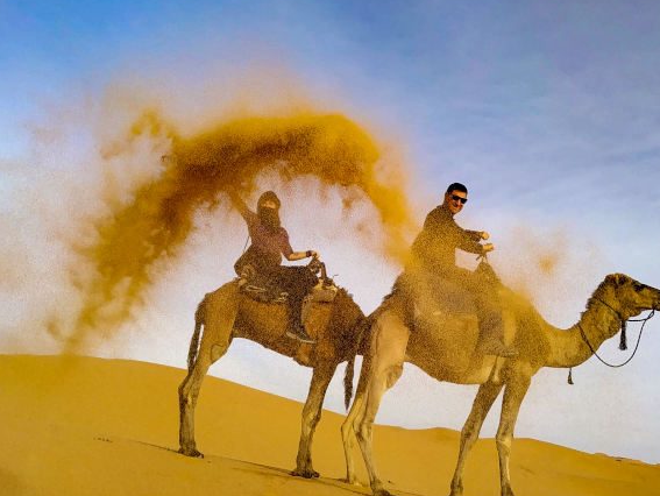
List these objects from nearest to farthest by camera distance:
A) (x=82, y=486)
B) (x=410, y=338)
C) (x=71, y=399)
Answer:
(x=82, y=486) < (x=410, y=338) < (x=71, y=399)

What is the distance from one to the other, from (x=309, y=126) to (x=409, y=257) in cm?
269

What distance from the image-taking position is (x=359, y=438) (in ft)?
34.5

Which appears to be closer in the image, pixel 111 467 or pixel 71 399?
pixel 111 467

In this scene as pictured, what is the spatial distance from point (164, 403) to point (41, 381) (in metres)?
5.61

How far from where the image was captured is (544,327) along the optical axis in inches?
465

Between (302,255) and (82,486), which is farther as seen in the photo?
(302,255)

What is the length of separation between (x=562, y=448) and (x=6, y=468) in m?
40.1

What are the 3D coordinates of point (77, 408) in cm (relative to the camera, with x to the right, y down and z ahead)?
(-900, 571, 2623)

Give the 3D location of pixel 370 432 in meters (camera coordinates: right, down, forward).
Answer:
(0.59, 2.67, 10.59)

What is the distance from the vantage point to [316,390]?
12.0 m

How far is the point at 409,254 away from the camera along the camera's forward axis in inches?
453

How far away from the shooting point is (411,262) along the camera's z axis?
11.1m

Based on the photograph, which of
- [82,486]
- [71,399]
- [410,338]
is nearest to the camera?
[82,486]

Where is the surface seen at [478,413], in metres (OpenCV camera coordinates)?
(2.44, 2.71, 11.92)

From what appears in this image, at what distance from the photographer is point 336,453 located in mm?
28655

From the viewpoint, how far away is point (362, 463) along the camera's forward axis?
25.1 metres

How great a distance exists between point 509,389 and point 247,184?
5.30m

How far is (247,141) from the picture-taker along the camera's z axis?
1196 cm

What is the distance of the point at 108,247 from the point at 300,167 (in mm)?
3376

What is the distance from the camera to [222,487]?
9067 mm

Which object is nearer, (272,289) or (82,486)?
(82,486)

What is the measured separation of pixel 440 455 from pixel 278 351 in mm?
22548
